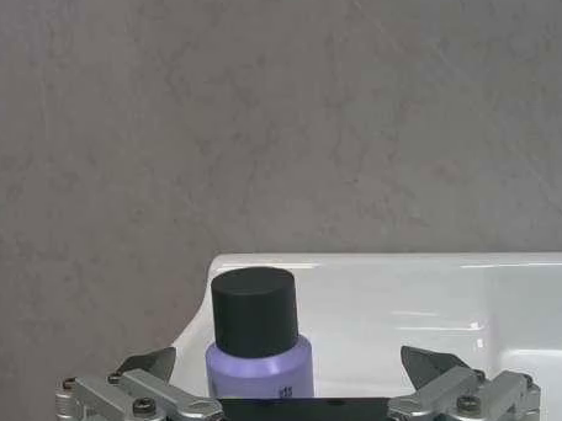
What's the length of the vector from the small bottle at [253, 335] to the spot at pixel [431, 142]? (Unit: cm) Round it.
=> 24
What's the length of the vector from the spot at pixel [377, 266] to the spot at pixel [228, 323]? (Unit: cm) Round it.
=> 21
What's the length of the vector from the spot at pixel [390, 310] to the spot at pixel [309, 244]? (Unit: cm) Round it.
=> 8
